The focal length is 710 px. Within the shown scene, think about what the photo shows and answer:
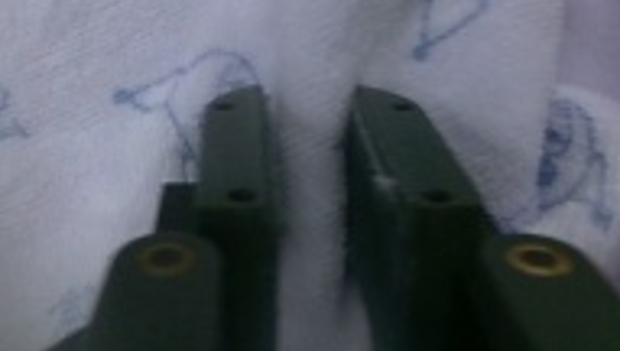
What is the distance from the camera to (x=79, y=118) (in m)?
0.129

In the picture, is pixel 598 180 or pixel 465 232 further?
pixel 598 180

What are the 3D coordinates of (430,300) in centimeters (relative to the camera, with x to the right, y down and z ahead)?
(1.2, 1.3, 7.8)

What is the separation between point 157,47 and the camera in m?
0.131

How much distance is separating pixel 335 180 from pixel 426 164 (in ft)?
0.065

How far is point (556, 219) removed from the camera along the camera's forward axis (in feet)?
0.345

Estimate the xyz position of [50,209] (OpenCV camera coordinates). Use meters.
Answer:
(-0.047, 0.006, 0.124)

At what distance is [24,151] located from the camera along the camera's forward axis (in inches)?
5.00

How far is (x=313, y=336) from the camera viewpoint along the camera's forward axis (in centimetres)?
9.9

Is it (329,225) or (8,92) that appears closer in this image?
(329,225)

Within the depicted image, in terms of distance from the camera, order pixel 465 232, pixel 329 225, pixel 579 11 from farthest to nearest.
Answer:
1. pixel 579 11
2. pixel 329 225
3. pixel 465 232

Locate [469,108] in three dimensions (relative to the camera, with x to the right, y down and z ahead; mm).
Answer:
(23, -10, 104)

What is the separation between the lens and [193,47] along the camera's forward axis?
0.424ft

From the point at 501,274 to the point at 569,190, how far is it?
0.041 meters

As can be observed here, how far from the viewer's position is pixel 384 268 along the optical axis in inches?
3.24

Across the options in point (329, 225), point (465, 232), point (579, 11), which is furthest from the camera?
point (579, 11)

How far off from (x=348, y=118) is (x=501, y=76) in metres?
0.023

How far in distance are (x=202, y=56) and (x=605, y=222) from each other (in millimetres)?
71

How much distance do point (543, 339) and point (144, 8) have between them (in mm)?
99

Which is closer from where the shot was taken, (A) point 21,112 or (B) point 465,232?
(B) point 465,232

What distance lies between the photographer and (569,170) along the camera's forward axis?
10.7cm

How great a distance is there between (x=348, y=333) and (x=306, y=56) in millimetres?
40

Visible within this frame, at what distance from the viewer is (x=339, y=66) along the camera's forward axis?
0.104 meters
